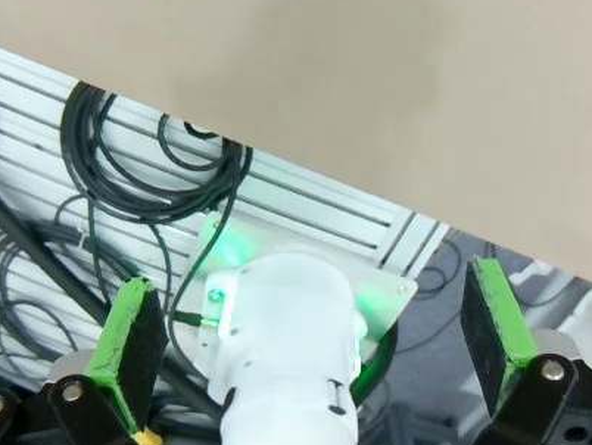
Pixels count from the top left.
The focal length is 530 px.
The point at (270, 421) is 6 cm above the tabletop.
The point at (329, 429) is 6 cm above the tabletop.
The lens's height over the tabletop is 31 cm.
